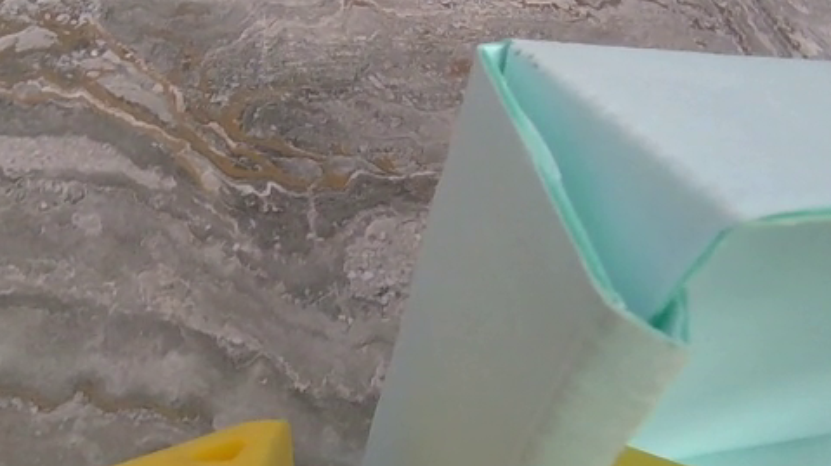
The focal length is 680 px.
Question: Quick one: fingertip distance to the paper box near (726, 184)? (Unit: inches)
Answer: approx. 2.4 in

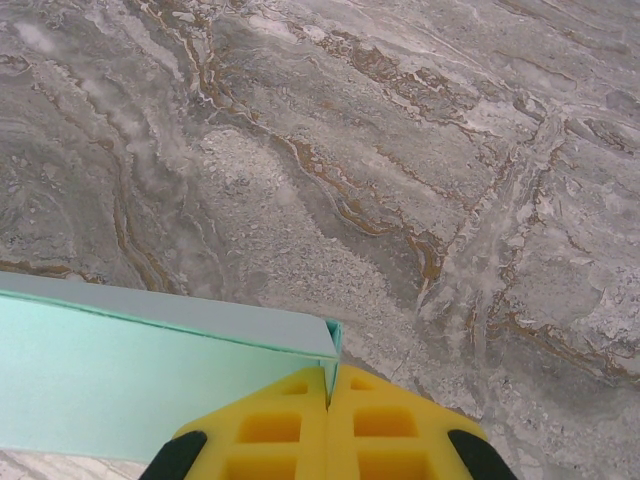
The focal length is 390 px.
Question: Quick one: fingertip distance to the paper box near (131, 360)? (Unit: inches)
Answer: approx. 1.9 in

